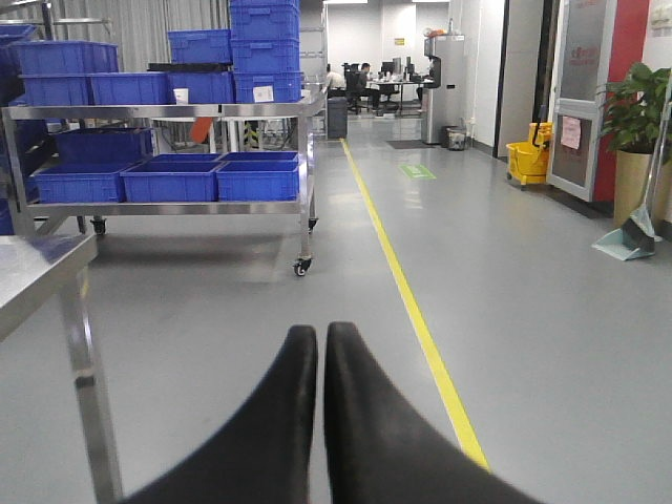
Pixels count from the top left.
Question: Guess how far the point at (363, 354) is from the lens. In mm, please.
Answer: About 98mm from the camera.

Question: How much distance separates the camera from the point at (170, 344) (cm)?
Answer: It's about 199.9cm away.

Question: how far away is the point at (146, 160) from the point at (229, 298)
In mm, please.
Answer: Close to 1059mm.

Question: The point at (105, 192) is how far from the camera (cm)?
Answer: It's 259.2cm away.

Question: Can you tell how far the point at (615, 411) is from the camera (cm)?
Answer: The point at (615, 411) sits about 159.2cm away.

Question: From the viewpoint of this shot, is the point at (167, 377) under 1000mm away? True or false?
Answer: false

